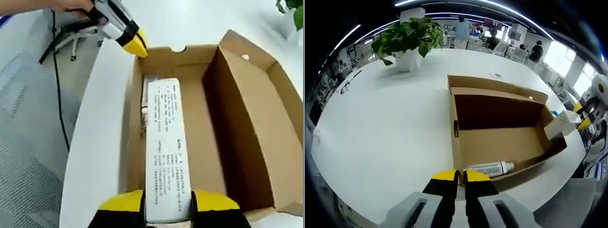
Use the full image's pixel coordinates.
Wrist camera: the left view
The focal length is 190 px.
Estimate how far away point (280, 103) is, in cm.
33.1
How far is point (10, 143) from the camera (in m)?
0.219
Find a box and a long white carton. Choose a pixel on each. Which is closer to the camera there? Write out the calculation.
Box: at (240, 130), depth ≈ 25.6 cm
Long white carton: at (166, 157), depth ≈ 12.0 cm
Comparison: 12.0 < 25.6
Closer to the camera: long white carton
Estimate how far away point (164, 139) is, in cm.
12.8
